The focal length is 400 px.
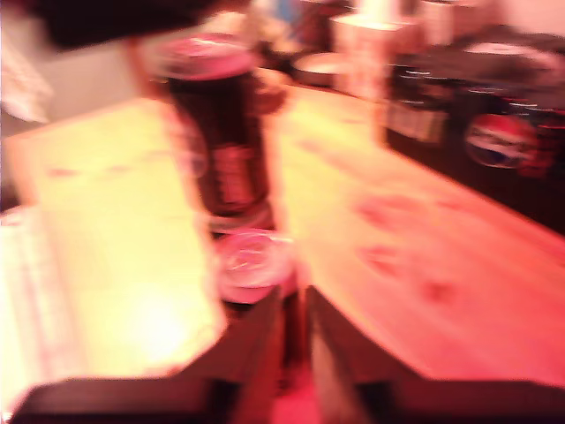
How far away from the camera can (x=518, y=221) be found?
0.43 meters

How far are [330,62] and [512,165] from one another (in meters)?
0.52

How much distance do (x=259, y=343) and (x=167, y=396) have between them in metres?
0.04

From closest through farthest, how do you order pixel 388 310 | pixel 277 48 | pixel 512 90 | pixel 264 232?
pixel 264 232 → pixel 388 310 → pixel 512 90 → pixel 277 48

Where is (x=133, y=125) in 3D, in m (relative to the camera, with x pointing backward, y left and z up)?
(-0.725, 0.279, 0.160)

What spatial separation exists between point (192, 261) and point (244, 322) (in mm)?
340

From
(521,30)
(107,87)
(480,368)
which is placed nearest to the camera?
(480,368)

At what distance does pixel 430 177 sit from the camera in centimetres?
51.5

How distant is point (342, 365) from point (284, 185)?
1.482 feet

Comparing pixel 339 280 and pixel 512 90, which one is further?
pixel 512 90

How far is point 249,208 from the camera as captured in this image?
28.0cm

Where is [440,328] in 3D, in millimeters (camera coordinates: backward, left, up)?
(-336, -127, -95)

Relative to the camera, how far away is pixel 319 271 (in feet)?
1.31

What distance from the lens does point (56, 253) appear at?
461 millimetres

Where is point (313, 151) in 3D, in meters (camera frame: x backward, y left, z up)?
(-0.598, -0.038, 0.094)

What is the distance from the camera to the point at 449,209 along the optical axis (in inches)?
18.13

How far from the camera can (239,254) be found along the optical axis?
26.2 cm

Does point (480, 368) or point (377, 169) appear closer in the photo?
point (480, 368)

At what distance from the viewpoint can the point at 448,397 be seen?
54mm

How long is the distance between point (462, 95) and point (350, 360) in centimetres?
44.3

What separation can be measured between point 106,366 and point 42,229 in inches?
9.76

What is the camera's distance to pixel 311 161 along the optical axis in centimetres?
57.4

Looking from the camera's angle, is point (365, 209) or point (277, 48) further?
point (277, 48)
